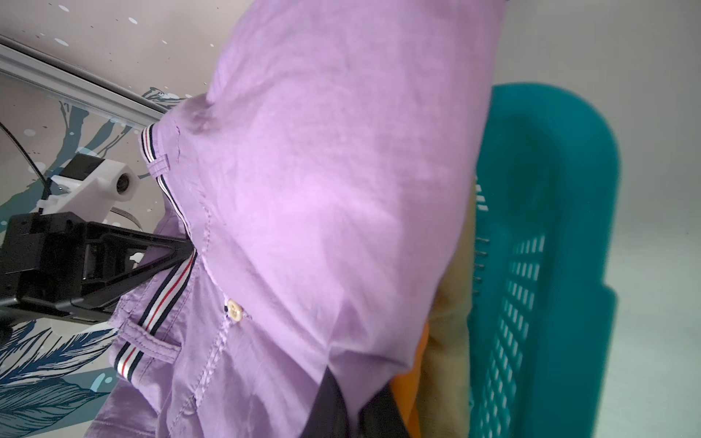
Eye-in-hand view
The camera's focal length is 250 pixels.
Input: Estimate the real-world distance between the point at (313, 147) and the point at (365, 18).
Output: Roughly 3.3 cm in a straight line.
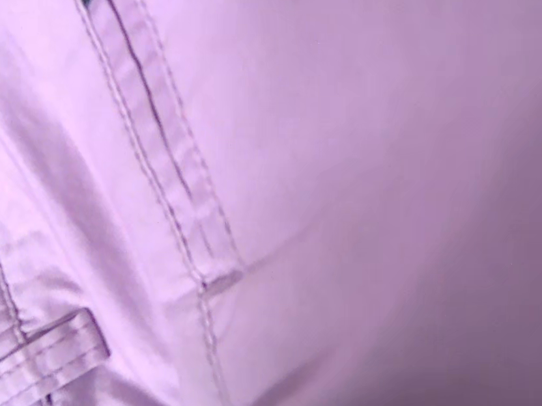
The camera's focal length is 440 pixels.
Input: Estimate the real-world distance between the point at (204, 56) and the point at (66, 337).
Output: Roughly 7.7 cm in a straight line.
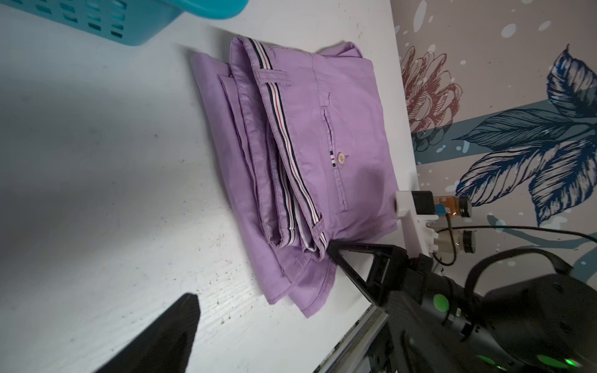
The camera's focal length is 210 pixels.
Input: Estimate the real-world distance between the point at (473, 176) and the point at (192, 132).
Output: Roughly 64.4 cm in a straight line.
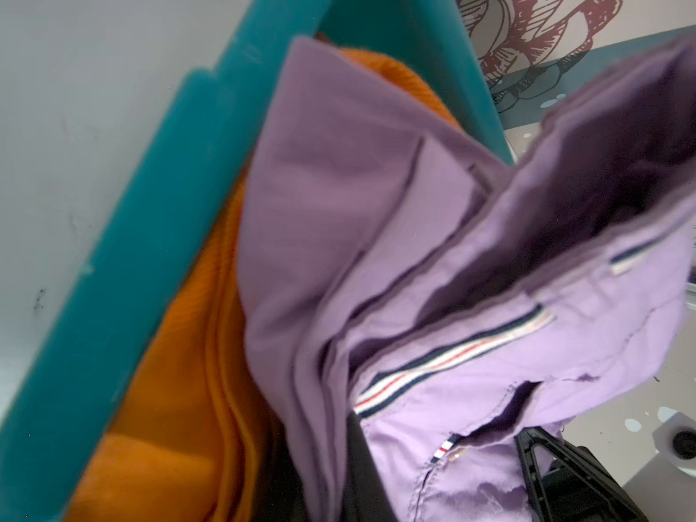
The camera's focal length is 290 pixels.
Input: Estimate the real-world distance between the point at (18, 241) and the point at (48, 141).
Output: Roughly 4.0 cm in a straight line.
